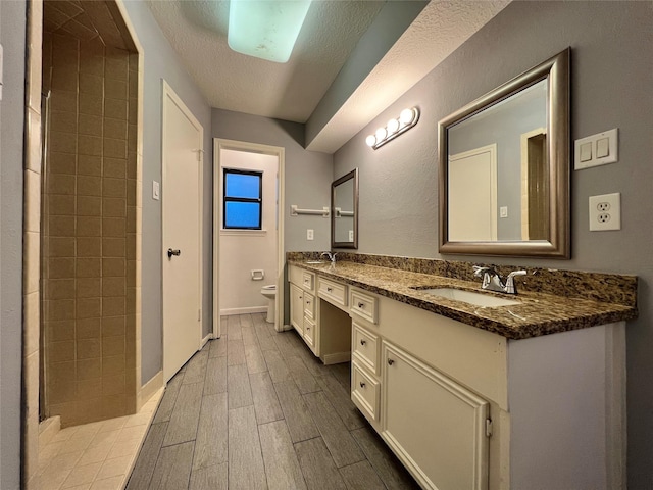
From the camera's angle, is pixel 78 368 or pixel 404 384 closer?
pixel 404 384

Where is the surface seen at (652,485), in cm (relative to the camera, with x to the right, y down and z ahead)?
(95, 70, 72)

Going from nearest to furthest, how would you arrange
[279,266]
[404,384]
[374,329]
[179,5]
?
[404,384], [374,329], [179,5], [279,266]

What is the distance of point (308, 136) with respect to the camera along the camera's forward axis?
2.67 m

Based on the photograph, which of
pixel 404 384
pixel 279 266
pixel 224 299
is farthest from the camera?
pixel 224 299

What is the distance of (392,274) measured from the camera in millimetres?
1607

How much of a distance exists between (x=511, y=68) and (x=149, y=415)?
2.45 metres

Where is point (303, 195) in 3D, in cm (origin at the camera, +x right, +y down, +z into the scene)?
(-26, -55, 277)

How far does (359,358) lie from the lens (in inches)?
51.6

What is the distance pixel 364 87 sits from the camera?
5.44ft

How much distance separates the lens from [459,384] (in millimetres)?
752

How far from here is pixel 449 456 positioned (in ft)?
2.56

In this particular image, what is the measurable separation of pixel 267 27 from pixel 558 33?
1337 millimetres

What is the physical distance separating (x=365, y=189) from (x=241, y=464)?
1993 millimetres

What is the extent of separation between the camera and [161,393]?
1548mm

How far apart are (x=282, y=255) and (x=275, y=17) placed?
6.22 feet

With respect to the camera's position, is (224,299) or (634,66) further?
(224,299)

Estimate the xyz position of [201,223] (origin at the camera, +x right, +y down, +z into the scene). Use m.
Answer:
(-1.13, -0.20, 2.24)

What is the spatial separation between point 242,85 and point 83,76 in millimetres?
1119

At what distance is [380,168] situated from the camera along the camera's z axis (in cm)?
203

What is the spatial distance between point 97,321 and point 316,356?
144 cm

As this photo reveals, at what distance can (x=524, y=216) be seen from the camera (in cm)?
104

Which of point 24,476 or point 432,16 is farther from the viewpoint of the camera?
point 432,16
